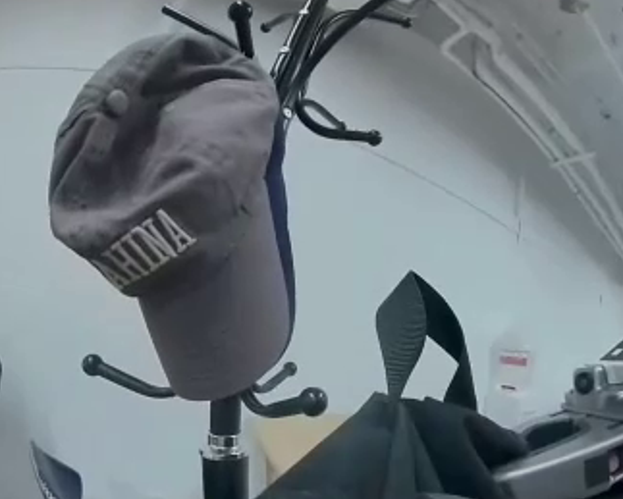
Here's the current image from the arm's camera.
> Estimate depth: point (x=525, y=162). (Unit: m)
approx. 2.339 m
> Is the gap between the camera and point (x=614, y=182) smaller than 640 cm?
yes
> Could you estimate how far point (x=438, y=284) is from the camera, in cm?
approx. 164.1 cm
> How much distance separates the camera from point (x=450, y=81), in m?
approx. 2.084 m
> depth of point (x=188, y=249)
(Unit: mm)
approx. 169 mm
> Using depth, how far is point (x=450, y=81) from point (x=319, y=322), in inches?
approx. 82.0 in
